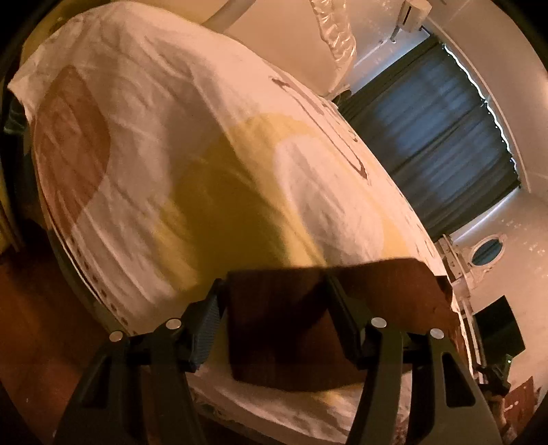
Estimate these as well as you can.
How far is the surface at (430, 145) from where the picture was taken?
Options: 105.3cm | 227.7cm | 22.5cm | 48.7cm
227.7cm
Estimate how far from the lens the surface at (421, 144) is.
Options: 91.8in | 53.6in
91.8in
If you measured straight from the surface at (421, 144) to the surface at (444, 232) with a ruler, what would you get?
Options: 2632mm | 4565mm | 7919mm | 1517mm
1517mm
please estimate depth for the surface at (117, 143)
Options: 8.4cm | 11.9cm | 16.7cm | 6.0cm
8.4cm
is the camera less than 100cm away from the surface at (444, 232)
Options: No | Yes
No
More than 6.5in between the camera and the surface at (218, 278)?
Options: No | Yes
No
